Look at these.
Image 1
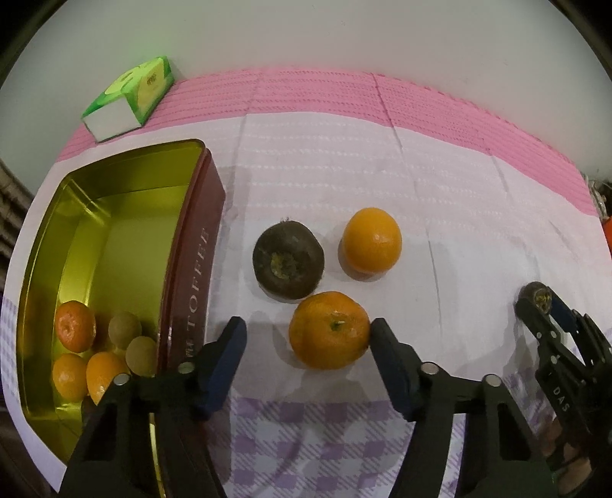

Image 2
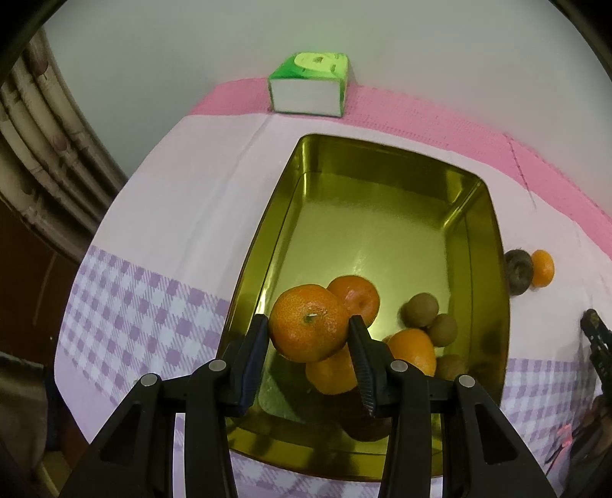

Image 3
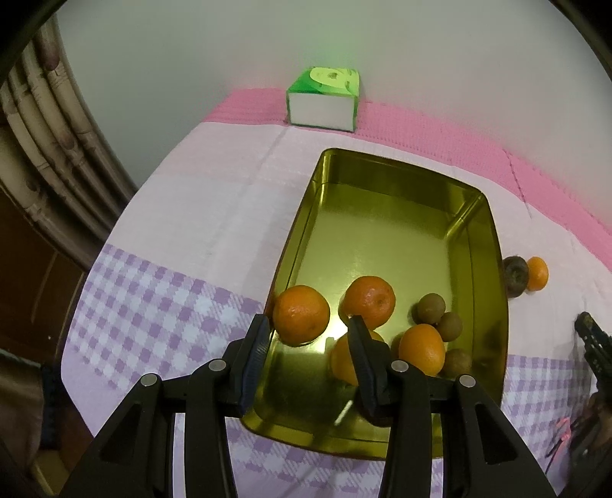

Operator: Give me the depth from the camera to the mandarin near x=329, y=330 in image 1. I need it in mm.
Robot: 101 millimeters
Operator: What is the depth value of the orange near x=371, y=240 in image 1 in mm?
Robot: 121 millimeters
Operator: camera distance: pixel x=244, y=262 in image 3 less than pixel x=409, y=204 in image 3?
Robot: yep
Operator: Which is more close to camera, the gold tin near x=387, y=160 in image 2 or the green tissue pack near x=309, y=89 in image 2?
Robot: the gold tin
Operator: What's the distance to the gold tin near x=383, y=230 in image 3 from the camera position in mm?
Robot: 215 millimeters
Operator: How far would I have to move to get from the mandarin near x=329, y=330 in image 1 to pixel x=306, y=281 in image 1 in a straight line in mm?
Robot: 30 millimeters
